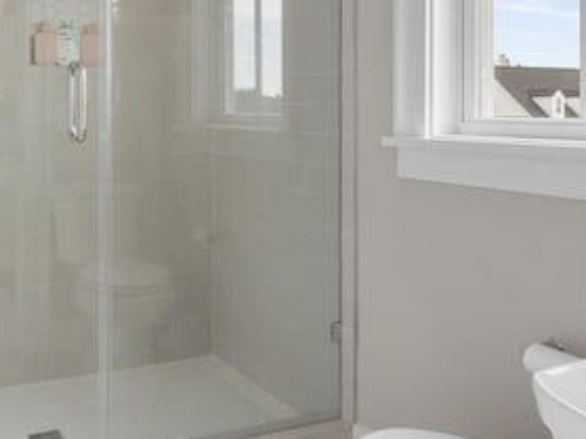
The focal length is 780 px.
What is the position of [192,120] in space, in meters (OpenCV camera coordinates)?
(-0.35, -0.34, 2.64)

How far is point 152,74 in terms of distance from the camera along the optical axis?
2578mm

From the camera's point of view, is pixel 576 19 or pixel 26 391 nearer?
pixel 576 19

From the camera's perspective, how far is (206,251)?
2707 millimetres

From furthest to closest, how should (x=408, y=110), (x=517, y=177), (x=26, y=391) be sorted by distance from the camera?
1. (x=26, y=391)
2. (x=408, y=110)
3. (x=517, y=177)

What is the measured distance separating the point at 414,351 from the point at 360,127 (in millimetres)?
684

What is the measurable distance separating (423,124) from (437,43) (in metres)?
0.21

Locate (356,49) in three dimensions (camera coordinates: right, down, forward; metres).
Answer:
(0.19, -0.51, 2.38)

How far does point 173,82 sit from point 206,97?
4.9 inches

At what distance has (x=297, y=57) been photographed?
252cm

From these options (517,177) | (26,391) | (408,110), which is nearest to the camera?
(517,177)

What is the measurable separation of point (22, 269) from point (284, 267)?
885 millimetres

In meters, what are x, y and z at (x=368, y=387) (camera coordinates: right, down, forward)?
(0.23, 0.51, 2.39)

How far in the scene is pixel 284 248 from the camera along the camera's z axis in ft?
8.52

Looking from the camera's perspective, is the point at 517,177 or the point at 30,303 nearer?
the point at 517,177

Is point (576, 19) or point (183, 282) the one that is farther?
point (183, 282)

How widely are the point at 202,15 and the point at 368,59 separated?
25.2 inches

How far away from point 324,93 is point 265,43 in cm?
28

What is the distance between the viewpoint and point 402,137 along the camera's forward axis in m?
2.09

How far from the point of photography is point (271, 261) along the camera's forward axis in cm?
263

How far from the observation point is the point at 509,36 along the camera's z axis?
6.32 feet

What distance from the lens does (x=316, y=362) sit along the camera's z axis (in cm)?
253

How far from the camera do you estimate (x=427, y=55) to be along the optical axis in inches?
80.9
